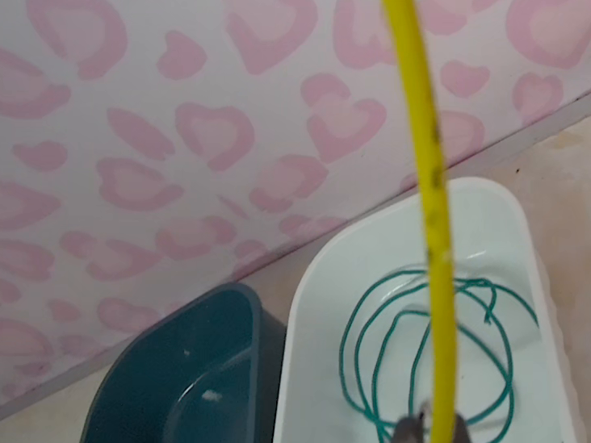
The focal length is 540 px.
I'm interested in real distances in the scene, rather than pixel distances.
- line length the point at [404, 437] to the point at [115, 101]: 38 centimetres.
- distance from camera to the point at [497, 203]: 30 centimetres.
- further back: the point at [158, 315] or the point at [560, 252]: The point at [158, 315].
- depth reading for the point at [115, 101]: 43 centimetres.
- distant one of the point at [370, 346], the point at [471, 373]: The point at [370, 346].
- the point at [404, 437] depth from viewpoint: 9 centimetres.
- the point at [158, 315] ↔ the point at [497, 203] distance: 42 centimetres.
